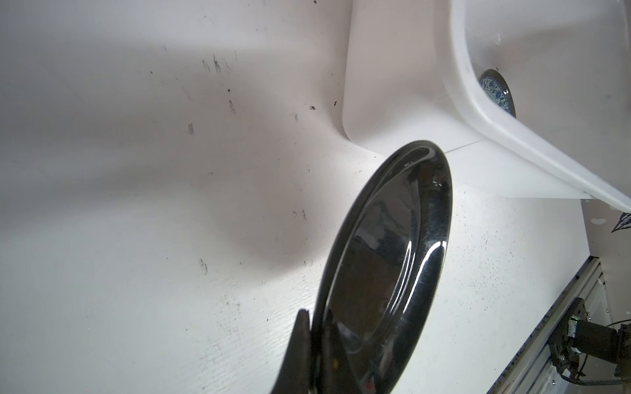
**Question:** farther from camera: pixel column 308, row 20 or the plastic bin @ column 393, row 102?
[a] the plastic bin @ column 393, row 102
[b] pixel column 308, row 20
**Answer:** b

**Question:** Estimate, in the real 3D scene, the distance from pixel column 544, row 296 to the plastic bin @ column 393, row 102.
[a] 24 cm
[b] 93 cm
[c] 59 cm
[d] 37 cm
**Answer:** c

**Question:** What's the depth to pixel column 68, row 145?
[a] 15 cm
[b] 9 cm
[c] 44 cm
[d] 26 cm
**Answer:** a

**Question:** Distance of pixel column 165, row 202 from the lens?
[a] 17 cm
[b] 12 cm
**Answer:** a

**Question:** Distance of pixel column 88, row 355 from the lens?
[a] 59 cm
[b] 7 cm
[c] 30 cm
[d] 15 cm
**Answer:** d

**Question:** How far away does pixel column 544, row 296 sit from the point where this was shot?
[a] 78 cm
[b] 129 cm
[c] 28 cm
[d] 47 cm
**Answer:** d

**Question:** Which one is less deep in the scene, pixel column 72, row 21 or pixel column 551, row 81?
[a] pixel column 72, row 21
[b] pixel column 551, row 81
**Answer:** a

